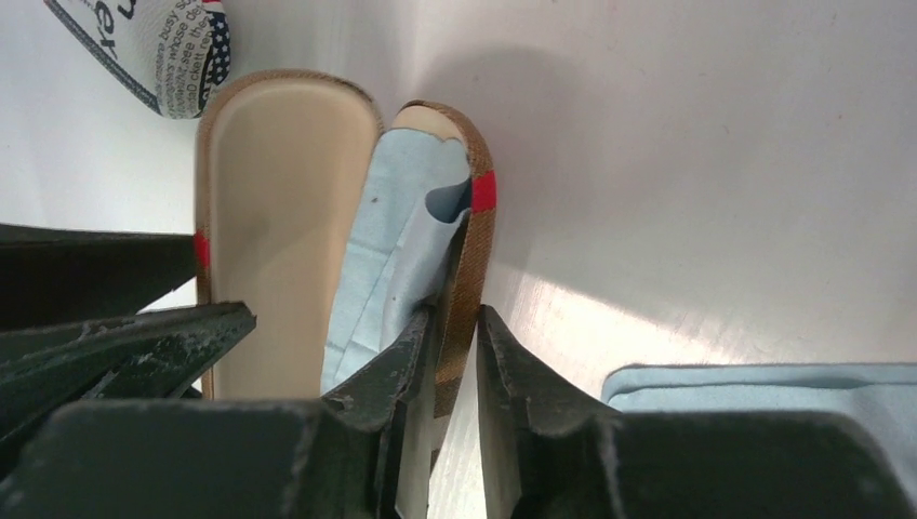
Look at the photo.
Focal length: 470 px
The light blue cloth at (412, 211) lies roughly four centimetres from the fingertips.
